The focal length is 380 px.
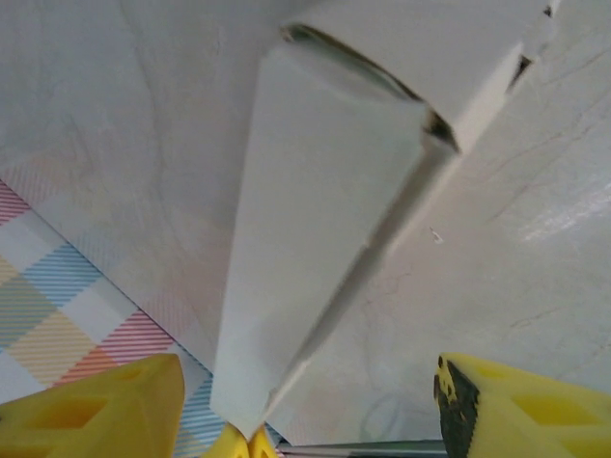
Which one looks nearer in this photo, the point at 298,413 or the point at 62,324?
the point at 298,413

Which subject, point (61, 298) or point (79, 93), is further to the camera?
point (61, 298)

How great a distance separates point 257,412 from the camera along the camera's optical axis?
148 millimetres

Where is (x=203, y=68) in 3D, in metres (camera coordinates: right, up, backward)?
(-0.064, 0.100, -0.236)

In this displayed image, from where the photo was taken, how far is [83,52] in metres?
0.292

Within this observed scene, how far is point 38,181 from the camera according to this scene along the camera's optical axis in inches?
20.56

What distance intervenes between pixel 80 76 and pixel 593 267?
1.247ft

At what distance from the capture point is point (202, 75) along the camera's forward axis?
24.0cm

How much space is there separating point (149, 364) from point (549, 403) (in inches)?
3.19

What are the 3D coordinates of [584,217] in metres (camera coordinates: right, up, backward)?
(0.124, 0.005, -0.168)

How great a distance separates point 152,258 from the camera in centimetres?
46.3

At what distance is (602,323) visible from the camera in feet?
0.634

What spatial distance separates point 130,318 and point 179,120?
49.6cm

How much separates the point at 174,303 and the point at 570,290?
0.457 metres

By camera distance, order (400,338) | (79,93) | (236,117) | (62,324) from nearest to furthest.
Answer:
(236,117) → (400,338) → (79,93) → (62,324)

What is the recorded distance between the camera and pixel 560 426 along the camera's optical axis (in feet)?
0.195

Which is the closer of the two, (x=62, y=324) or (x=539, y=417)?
(x=539, y=417)

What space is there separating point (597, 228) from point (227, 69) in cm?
20.9

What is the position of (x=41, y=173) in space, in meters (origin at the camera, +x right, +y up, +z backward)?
(-0.351, 0.075, -0.497)

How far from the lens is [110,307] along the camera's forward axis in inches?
25.68

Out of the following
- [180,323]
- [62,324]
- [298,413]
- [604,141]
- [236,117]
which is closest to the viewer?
[604,141]

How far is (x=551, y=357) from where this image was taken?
224 millimetres

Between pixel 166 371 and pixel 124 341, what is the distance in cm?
64.0
